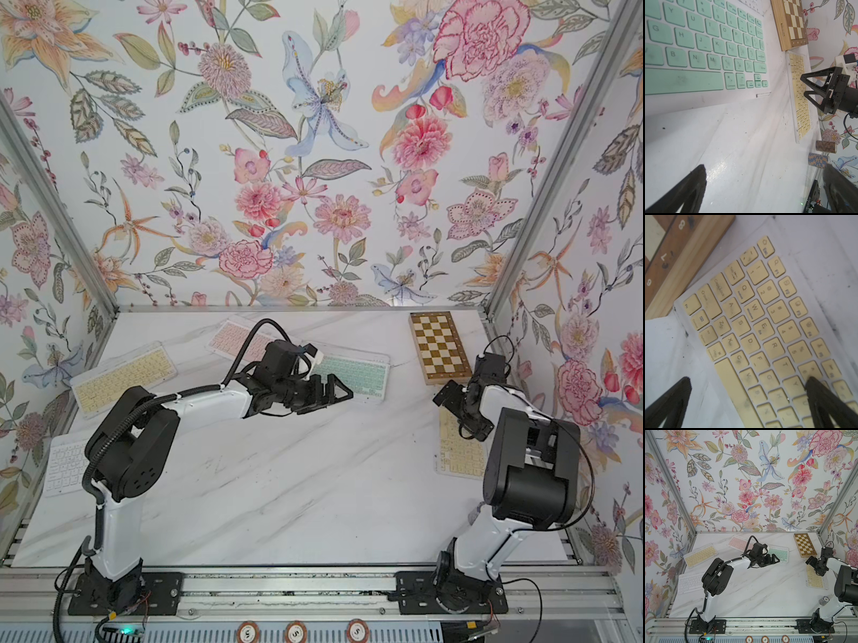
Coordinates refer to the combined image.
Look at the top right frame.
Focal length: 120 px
1. do i go right to grab the mint-green-keyed slim keyboard at x=670, y=46? Return a boolean.
false
2. What's the remaining forward stroke to the mint-green-keyed slim keyboard at x=670, y=46?
roughly 4.6cm
3. Report the mint-green-keyed slim keyboard at x=670, y=46's offset above or below the gripper's aim line in the tool frame.
up by 8.3cm
